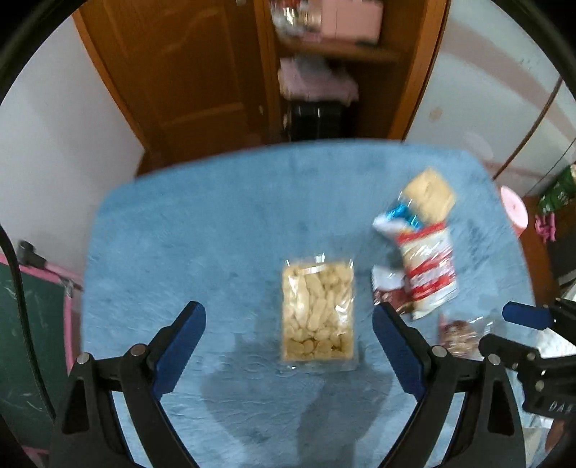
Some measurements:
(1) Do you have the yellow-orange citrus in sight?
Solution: no
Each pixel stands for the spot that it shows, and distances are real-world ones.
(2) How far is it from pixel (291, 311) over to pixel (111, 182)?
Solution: Just about 121.2 cm.
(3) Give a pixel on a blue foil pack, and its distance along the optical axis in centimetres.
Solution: (400, 212), 21.2 cm
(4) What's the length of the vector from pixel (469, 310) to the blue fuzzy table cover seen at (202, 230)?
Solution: approx 32.3 cm
